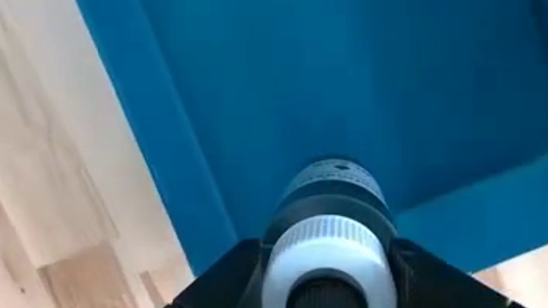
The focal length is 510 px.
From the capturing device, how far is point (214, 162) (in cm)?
23.5

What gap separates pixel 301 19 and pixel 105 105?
0.320 ft

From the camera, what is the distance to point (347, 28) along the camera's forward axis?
9.05 inches

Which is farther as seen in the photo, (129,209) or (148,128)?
(129,209)

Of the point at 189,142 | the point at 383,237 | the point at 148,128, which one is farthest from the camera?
the point at 189,142

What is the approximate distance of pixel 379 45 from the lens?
231 mm

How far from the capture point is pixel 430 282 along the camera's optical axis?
8.1 centimetres

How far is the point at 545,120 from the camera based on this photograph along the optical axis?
9.28 inches

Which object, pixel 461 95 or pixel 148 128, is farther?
pixel 461 95

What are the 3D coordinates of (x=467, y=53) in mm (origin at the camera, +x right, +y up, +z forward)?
(89, 46, 232)

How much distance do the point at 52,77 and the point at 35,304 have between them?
0.358 feet

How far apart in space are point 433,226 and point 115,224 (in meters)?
0.147

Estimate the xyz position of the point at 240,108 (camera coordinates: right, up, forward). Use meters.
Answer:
(-0.015, 0.021, 0.232)

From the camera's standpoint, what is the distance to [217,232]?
21.2 centimetres

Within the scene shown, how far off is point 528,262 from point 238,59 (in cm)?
17.3

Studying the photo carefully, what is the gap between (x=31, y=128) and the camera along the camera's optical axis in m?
0.232

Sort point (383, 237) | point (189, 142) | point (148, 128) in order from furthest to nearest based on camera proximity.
point (189, 142)
point (148, 128)
point (383, 237)

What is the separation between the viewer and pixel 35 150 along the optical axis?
23.3cm

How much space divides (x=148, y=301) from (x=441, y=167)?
154mm

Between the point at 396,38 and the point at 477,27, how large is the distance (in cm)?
3.8

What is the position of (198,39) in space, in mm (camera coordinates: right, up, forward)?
(-34, 51, 228)

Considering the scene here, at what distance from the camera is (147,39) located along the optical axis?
22.4 centimetres
